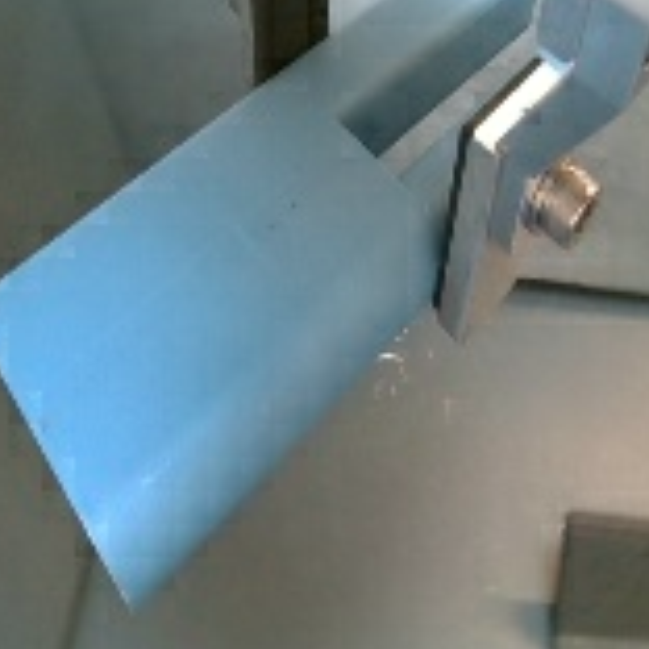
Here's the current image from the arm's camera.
The point at <235, 621> sits deeper in the scene than the point at <276, 168>, by 0.140 meters.
The distance between the lens and the point at <501, 318> is 0.365 meters.
Looking through the camera, the point at <447, 443> is about 0.326 meters away.
The point at <293, 559> sits 0.294 meters from the camera.
The point at <235, 621> and the point at <276, 168> are 0.187 meters apart.
The camera depth at the point at <522, 501> is 0.312 meters.
The distance of the point at <522, 501> from the point at <592, 368> is about 0.079 meters.
As far as I can tell, the point at <592, 368> is 0.352 meters from the camera.
